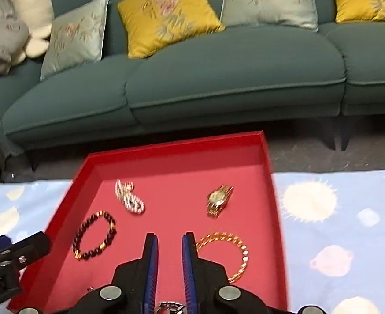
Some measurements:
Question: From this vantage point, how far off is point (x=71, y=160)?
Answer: Around 51 in

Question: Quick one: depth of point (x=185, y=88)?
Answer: Around 32 in

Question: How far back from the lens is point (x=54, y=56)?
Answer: Around 48 in

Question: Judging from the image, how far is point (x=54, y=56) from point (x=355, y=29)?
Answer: Around 54 in

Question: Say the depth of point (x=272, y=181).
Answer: Around 10 in

